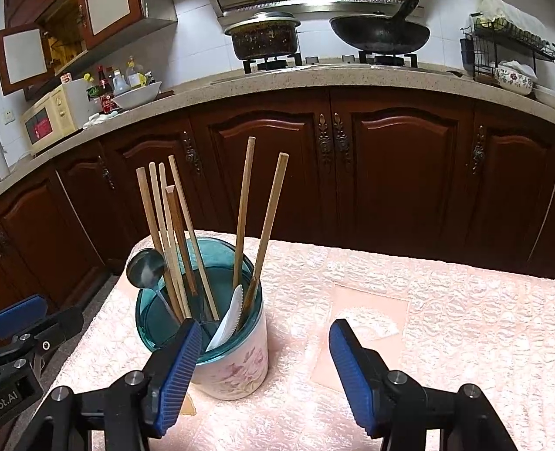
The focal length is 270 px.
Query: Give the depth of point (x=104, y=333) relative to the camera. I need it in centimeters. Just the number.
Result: 32.9
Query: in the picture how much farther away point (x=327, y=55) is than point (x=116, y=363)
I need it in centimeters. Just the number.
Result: 72.6
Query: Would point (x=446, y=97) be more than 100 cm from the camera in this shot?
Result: No
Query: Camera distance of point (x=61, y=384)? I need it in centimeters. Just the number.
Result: 25.0
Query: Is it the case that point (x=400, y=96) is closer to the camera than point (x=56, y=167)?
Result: Yes
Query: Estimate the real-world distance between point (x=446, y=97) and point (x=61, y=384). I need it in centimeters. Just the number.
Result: 98.9
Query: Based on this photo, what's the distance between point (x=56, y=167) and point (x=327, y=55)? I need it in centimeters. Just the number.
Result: 131.1
